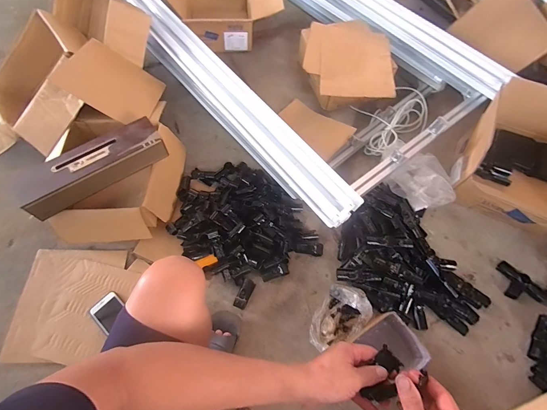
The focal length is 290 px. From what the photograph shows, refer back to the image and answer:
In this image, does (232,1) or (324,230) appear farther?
(232,1)

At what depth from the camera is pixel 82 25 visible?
3.734ft

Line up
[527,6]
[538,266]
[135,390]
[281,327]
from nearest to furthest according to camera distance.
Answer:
[135,390] < [281,327] < [538,266] < [527,6]

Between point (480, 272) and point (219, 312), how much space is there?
780 millimetres

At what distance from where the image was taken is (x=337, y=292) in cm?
82.3

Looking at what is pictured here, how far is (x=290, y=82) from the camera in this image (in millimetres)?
1233

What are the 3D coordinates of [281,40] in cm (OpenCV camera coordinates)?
(3.4, -74.4, 133.5)

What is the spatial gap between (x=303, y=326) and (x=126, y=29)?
3.583ft

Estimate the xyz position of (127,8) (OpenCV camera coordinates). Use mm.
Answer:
(-476, -641, 943)

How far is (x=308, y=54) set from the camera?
1.120 metres

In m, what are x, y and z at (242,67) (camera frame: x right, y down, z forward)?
(-0.135, -0.591, 1.264)

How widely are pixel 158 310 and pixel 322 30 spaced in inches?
47.06

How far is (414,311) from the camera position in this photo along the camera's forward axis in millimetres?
822

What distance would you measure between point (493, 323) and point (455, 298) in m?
0.119

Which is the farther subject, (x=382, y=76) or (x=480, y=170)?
(x=382, y=76)

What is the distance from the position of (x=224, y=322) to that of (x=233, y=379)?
44.2cm

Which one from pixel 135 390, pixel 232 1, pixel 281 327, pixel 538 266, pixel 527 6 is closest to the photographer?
pixel 135 390

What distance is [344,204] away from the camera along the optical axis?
75.8cm

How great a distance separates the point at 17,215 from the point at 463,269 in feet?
4.611

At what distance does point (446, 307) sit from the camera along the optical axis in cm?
82.2

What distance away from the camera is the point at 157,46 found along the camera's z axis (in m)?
1.116

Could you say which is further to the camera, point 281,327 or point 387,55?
point 387,55

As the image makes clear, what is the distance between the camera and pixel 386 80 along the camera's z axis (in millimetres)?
1052
